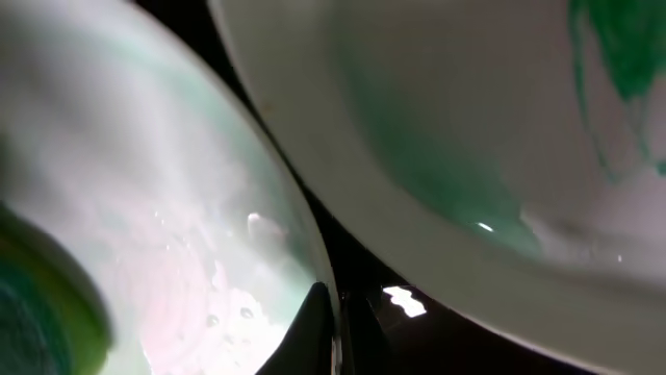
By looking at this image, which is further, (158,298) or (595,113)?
(158,298)

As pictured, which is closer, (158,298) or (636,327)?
(636,327)

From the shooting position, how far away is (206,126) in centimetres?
9.2

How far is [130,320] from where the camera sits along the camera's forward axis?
4.84 inches

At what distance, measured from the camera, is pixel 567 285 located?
0.281 ft

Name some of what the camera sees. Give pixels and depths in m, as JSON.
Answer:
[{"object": "held plate", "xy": [156, 208], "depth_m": 0.105}, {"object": "smeared plate", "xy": [437, 156], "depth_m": 0.083}]

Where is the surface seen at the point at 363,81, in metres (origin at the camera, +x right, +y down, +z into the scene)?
(0.008, -0.025, 0.081)

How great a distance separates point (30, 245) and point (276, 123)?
0.103m

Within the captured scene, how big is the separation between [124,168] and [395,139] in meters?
0.081

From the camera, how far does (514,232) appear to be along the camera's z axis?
8.5 centimetres

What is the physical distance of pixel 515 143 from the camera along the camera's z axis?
79 mm

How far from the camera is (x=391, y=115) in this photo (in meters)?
0.082

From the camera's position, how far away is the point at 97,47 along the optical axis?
8.9cm

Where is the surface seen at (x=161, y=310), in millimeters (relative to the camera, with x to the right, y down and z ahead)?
(-59, 44, 118)

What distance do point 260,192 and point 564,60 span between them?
0.259ft

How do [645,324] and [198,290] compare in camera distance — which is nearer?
[645,324]

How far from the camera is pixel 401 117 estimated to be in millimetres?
82

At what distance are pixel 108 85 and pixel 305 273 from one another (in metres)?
0.076
